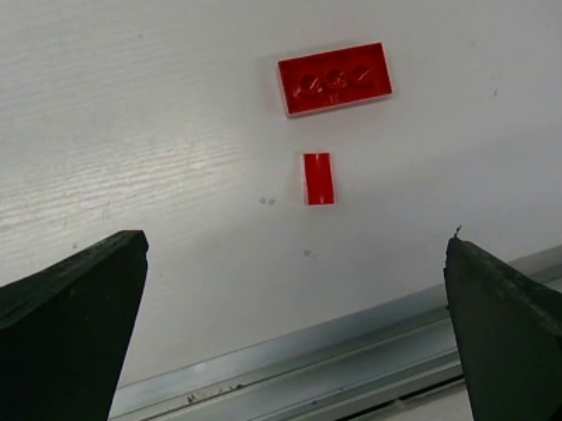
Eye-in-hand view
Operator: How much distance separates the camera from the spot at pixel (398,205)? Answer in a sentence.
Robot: The depth is 347 millimeters.
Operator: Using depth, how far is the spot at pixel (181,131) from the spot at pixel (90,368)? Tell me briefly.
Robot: 233 millimeters
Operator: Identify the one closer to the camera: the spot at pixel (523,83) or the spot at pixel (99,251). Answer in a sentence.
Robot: The spot at pixel (99,251) is closest.
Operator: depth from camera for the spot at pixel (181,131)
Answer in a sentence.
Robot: Its depth is about 336 millimeters.
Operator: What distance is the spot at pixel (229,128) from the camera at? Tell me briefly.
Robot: About 338 millimeters.
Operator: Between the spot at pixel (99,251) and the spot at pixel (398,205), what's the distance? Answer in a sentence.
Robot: It comes to 248 millimeters.
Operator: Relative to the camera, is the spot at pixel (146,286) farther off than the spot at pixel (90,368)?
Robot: Yep
